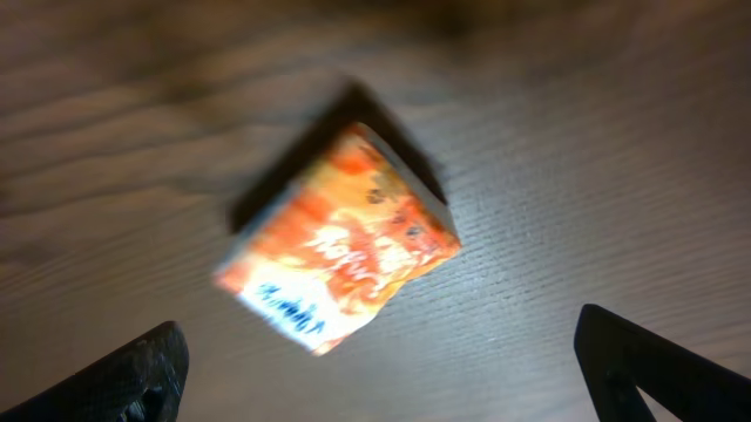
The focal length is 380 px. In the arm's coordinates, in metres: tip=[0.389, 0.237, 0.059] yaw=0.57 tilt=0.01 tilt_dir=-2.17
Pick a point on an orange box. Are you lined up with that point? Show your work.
Orange box: at (340, 239)
Spot straight below the gripper: (373, 270)
Offset right in the image: about -0.010 m
Offset up in the image: about 0.011 m
Image right, in the arm's axes = (cos(yaw), sin(yaw)) = (cos(0.57), sin(0.57)) = (0.842, 0.540)
Image up, in the arm's axes = (-sin(yaw), cos(yaw)) = (-0.540, 0.842)
Move = offset right * image right + offset up * image up = -0.010 * (0.842, 0.540) + 0.011 * (-0.540, 0.842) = (-0.014, 0.004) m
New position = tip + move = (0.389, 0.237) + (-0.014, 0.004) = (0.375, 0.241) m
Distance to move = sqrt((-0.014)^2 + 0.004^2) = 0.015 m
Lined up (within 0.02 m)? 0.015 < 0.02, so yes
